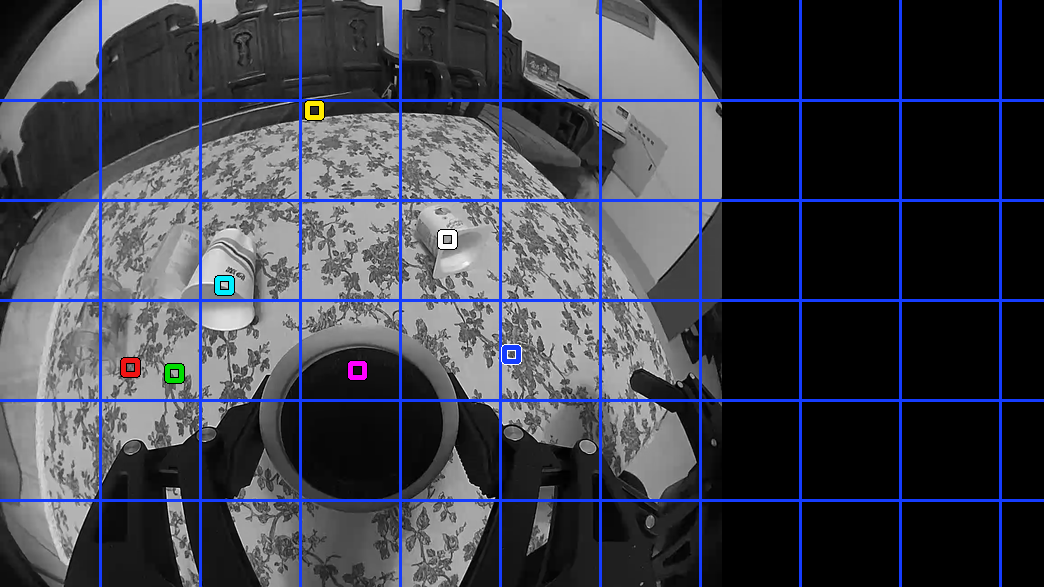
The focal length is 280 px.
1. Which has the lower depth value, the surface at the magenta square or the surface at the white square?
The surface at the magenta square is closest.
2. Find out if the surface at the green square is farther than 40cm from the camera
No
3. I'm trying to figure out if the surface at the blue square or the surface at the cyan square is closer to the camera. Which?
The surface at the cyan square, it seems.
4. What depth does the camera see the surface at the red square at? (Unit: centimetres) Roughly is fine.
About 22cm.
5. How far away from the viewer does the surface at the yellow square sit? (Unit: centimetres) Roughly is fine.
Estimated at 81cm.
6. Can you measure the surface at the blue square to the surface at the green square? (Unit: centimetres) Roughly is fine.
About 34cm.
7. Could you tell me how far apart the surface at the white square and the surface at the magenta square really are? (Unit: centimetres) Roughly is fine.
20cm
